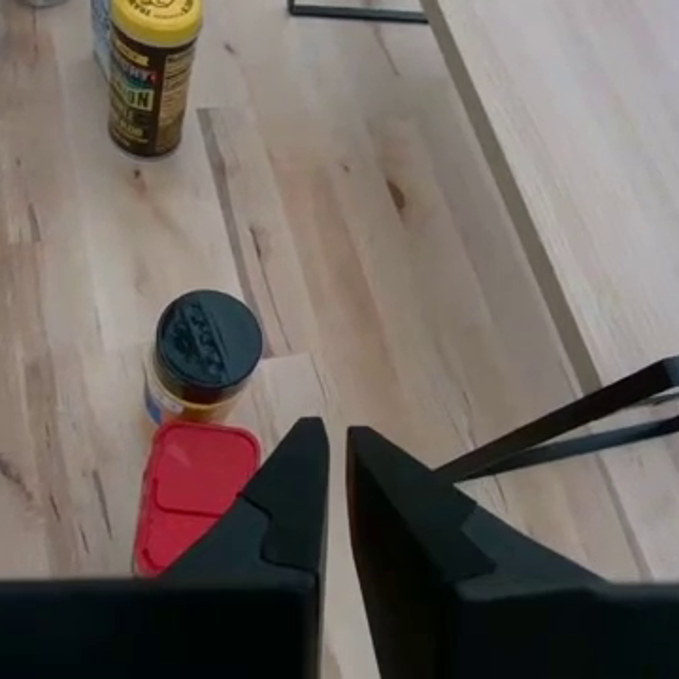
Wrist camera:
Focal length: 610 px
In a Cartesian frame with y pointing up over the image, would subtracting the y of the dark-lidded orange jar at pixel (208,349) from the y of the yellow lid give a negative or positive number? Positive.
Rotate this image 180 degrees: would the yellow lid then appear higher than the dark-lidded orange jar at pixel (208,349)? No.
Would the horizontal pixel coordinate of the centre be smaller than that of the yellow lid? No.
